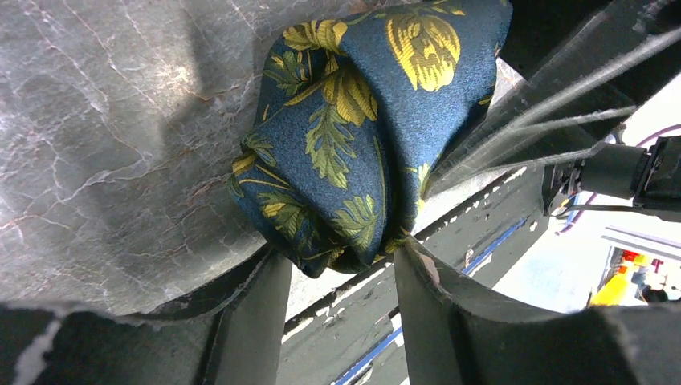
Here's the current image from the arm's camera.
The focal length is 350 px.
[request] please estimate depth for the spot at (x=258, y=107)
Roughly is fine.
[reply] 13 cm
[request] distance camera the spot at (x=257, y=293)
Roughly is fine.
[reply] 9 cm
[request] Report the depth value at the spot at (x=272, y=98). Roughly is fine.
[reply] 12 cm
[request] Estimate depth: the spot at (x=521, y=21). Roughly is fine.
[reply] 15 cm
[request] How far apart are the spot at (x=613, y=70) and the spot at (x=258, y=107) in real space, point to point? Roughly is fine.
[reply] 11 cm
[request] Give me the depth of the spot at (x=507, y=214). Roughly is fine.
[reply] 33 cm
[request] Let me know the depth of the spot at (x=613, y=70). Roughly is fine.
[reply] 10 cm
